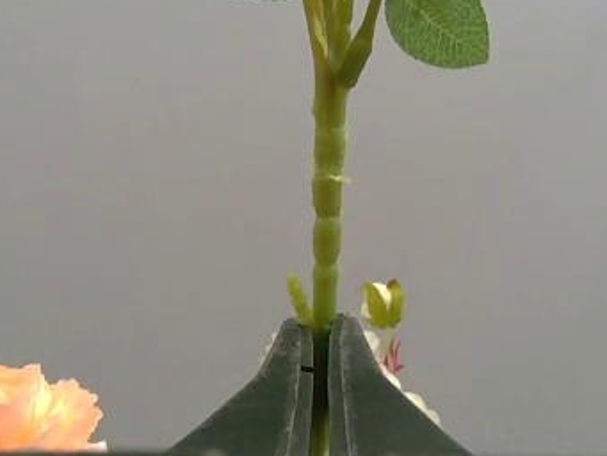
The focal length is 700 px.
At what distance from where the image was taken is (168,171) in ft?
1.83

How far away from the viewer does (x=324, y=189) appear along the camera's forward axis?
12.8 cm

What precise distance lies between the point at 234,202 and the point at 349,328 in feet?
1.43

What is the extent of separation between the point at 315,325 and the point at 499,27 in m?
0.49

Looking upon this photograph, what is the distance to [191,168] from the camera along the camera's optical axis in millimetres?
558

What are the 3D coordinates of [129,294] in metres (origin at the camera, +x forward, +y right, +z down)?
(0.565, -0.139, 0.054)

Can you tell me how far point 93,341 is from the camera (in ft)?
1.86

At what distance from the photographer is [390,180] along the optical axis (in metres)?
0.57

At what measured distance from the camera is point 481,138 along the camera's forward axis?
57.3cm

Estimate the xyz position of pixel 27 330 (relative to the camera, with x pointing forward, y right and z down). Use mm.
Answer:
(561, -219, 82)

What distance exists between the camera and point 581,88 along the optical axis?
576 millimetres

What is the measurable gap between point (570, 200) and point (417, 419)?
21.29 inches

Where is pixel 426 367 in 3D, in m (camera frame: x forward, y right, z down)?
(0.588, 0.105, 0.119)

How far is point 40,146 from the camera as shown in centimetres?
54.8

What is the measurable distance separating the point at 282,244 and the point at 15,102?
0.762 feet

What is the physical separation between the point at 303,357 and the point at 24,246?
48.9cm

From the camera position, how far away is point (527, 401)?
0.60m

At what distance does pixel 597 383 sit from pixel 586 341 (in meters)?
0.04
